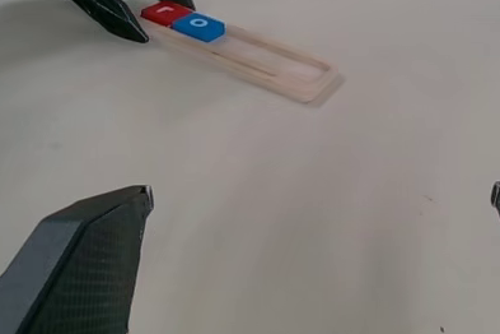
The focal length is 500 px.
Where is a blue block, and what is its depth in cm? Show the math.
Pixel: (199, 27)
Edges: (180, 19), (223, 35)
Span in the image = sqrt((223 - 180)**2 + (35 - 19)**2) = 46 px
Actual span ~ 3.8 cm
Distance = focal length * actual span / span in the image = 500 * 3.8 / 46 = 41.3 cm
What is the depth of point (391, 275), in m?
0.24
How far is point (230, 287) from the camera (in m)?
0.22
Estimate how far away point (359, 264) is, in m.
0.24
